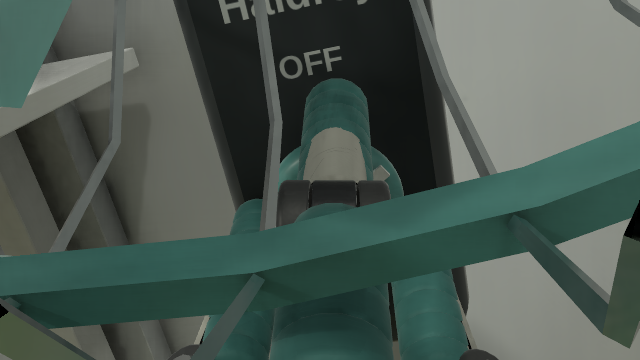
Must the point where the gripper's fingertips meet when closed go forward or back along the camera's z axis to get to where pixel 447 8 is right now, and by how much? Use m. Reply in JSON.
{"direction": "forward", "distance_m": 0.355}

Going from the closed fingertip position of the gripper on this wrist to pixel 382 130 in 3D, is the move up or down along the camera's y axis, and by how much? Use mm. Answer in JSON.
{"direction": "up", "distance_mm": 20}

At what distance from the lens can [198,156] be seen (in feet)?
1.971

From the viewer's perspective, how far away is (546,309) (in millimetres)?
592

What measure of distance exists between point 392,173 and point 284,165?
0.080 feet

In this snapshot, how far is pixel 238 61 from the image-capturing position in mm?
137

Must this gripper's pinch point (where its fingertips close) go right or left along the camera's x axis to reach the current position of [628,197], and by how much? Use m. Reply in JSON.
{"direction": "right", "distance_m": 0.021}

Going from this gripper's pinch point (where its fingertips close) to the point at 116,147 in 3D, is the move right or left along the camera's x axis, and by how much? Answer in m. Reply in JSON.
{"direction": "left", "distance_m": 0.030}

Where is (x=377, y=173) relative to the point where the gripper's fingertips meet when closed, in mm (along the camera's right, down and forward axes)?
(9, -9, -6)

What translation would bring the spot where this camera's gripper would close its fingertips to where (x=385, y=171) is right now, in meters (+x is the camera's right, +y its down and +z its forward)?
(0.011, -0.010, -0.006)

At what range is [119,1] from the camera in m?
0.079

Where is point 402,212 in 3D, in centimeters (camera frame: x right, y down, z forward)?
(0.7, 0.3, 4.9)

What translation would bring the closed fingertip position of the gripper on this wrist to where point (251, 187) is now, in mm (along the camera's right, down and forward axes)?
(-22, -6, 17)

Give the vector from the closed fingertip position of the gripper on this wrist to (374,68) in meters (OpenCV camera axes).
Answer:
(0.009, -0.034, 0.004)

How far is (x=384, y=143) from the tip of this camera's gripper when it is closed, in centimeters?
2.4

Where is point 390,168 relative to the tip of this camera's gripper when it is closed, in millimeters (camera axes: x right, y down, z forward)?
(12, -11, -3)

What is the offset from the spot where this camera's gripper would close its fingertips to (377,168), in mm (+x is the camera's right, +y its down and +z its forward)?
(9, -11, -6)

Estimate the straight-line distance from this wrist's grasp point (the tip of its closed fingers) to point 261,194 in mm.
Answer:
27
